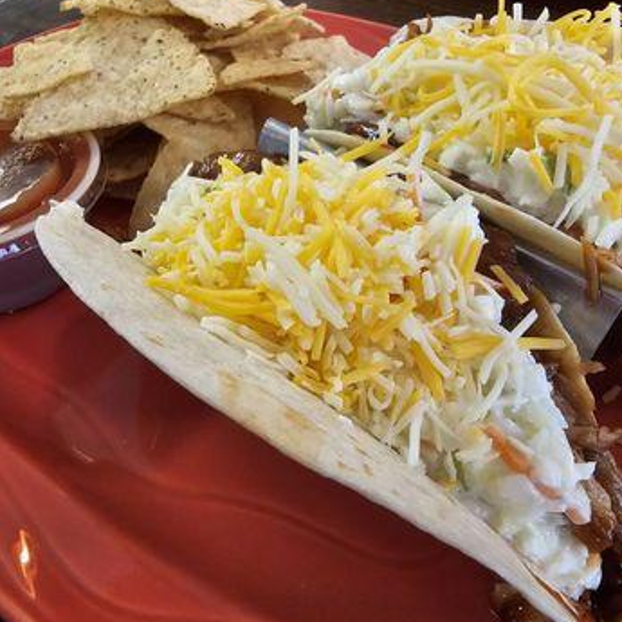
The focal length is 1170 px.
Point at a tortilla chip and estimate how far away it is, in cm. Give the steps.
Pixel: (121, 78)
Edges: (15, 130), (193, 45)
Size in the image = √((193 − 15)² + (130 − 45)²) = 197 px
Real size ≈ 5.7 cm
Depth = focal length × real size ÷ size in the image = 1170 × 5.7 ÷ 197 = 33.9 cm
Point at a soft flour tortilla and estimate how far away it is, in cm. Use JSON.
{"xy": [274, 402], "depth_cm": 23.2}
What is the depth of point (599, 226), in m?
0.27
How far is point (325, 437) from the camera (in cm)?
22.8
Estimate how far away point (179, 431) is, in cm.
29.4
